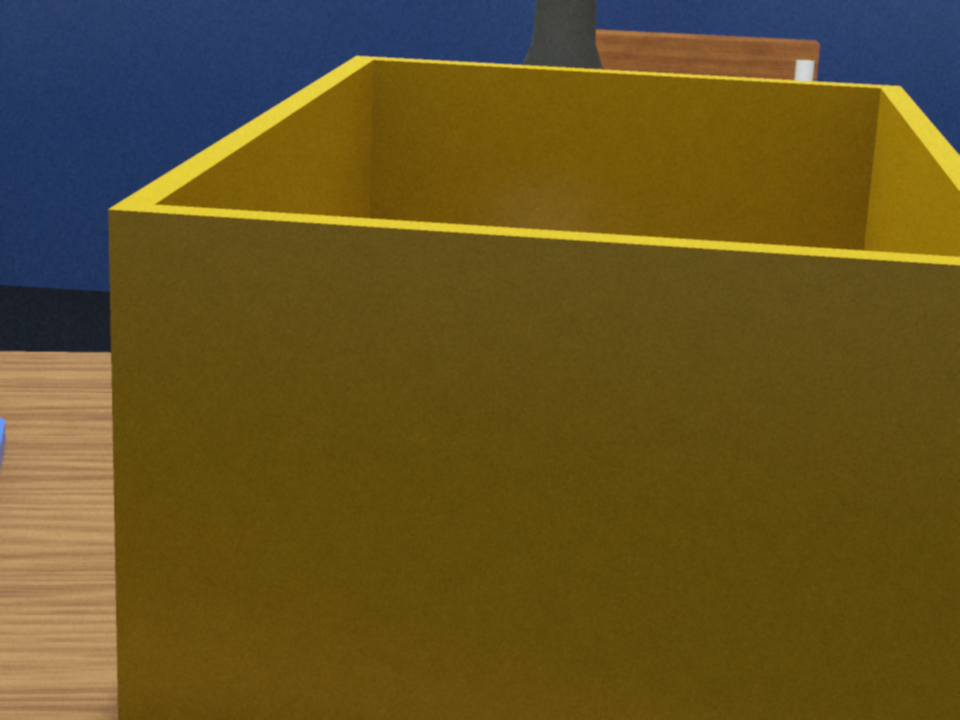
Q1. What's the camera's distance to the spot at pixel [457, 238]?
A1. Looks like 48.7 cm.

Q2. Tell me the depth offset from the spot at pixel [159, 577] to the spot at pixel [4, 199].
A2. by 386.4 cm

Q3. Give me the depth of the spot at pixel [860, 361].
A3. Approximately 48.3 cm.

Q4. Looking at this photo, what's the depth of the spot at pixel [782, 145]?
A4. It's 83.7 cm away.

Q5. Depth reading at the spot at pixel [818, 346]?
A5. It's about 48.4 cm away.

